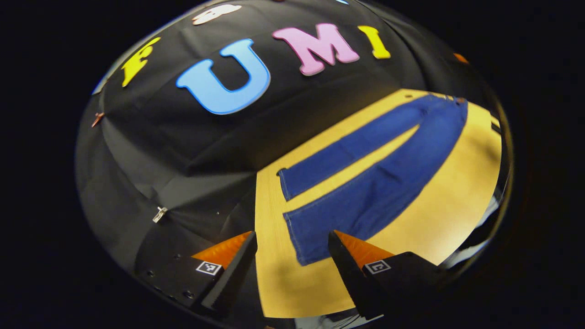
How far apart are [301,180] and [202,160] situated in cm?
44.8

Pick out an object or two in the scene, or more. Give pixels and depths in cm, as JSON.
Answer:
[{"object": "cuffs", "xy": [292, 233], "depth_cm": 34.7}, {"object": "jeans", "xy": [365, 183], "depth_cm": 36.1}, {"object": "wooden desk", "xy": [274, 274], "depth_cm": 25.7}]

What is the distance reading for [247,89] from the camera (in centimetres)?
46.2

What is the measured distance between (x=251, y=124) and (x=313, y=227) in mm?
487

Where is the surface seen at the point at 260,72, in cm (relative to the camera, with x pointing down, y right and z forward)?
(-40.7, -12.0, 43.6)

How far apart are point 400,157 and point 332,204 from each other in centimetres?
26.5

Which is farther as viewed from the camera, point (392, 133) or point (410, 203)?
point (392, 133)

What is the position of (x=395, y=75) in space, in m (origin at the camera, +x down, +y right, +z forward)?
(-0.679, 0.675, 0.579)

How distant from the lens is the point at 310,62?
45.5 cm

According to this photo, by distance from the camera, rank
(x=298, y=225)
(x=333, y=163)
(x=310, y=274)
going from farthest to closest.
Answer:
(x=333, y=163) > (x=298, y=225) > (x=310, y=274)

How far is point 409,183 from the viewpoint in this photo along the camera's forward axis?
27.4 centimetres

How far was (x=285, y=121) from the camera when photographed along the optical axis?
1.982 ft

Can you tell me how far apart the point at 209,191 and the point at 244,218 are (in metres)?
0.23

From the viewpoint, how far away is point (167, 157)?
49.2cm

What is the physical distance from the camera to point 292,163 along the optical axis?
0.65 metres

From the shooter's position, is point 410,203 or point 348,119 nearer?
point 410,203

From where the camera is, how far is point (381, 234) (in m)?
0.23

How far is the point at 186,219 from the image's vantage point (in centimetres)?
50.1
